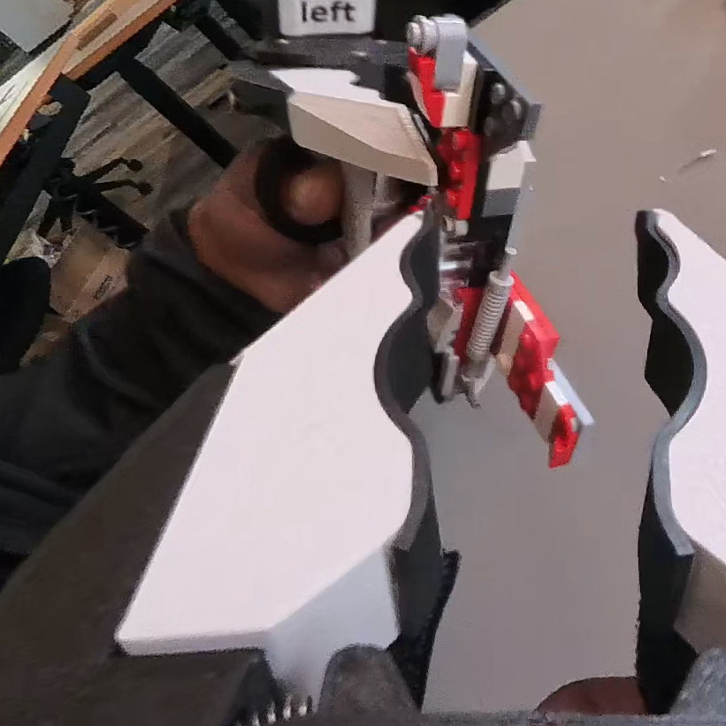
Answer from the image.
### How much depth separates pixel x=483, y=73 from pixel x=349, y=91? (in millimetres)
63 millimeters

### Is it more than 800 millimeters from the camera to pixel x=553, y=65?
no

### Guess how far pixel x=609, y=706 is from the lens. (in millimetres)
219 millimeters

